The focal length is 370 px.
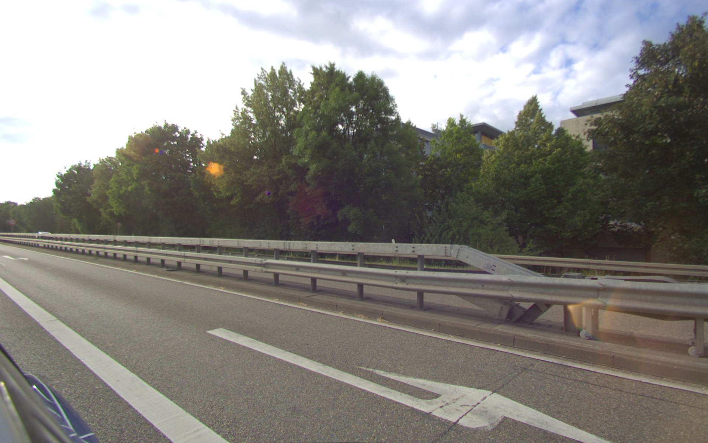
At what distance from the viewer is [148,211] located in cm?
4565

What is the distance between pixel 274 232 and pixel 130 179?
74.3 feet

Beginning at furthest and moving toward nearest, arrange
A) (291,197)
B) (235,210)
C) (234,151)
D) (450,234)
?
1. (235,210)
2. (234,151)
3. (291,197)
4. (450,234)

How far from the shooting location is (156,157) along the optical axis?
3985cm

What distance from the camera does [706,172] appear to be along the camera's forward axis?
1266cm

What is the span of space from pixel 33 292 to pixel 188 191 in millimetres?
32119

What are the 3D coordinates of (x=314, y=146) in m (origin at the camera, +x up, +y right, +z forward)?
(4.05, -1.93, 20.88)

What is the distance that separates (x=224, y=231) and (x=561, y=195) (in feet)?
91.2

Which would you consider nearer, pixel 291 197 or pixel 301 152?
pixel 301 152

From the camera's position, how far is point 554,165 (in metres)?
22.2

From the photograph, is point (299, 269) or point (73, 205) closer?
point (299, 269)

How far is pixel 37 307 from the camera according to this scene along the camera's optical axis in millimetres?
7003

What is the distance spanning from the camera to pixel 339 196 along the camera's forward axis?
26958 mm

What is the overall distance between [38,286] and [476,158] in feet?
97.8

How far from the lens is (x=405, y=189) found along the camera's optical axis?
23312 millimetres

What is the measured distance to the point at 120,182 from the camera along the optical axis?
4403 cm

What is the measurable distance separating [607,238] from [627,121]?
71.5 ft

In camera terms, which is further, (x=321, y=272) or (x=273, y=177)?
(x=273, y=177)

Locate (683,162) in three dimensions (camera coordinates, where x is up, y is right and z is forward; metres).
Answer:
(1.91, 11.45, 12.60)

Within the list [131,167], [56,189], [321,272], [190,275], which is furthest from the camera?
[56,189]

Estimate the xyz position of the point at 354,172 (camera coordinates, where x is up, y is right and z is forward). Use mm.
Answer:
(2656, 356, 21139)

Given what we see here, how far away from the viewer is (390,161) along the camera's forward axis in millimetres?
21306

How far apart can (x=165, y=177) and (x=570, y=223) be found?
36.6 meters
